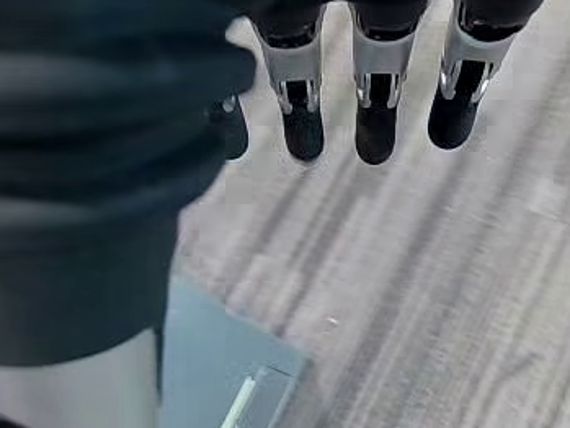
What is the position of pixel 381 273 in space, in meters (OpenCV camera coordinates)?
(0.121, 0.074, 0.631)

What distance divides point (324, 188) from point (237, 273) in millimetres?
166

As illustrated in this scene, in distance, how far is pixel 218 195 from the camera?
2.517ft

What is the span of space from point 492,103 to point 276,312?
39.7cm

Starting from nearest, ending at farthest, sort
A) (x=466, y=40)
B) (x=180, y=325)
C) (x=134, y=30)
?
(x=134, y=30)
(x=466, y=40)
(x=180, y=325)

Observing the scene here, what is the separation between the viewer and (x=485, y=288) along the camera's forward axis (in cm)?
58.2

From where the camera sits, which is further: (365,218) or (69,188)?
(365,218)

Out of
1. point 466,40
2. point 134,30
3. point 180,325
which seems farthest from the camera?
point 180,325

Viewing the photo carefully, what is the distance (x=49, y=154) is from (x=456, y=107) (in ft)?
0.45

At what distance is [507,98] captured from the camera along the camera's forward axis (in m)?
0.69

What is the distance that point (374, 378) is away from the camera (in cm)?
57.6

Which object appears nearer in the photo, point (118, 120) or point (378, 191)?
point (118, 120)

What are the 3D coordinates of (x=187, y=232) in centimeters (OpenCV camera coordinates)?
(-13.9, 2.9, 75.6)

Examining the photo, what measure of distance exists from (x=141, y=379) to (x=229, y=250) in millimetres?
657

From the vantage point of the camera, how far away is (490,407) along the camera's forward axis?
1.716ft

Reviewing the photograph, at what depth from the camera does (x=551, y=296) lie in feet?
1.82

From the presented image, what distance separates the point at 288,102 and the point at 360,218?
0.50 meters

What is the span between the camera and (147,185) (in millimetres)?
56

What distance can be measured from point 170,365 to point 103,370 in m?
0.35

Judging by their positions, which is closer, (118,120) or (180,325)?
(118,120)

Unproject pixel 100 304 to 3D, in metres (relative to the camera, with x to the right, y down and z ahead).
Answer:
(-0.020, 0.010, 0.058)

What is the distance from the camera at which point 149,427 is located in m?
0.07

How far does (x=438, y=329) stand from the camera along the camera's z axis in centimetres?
57.7
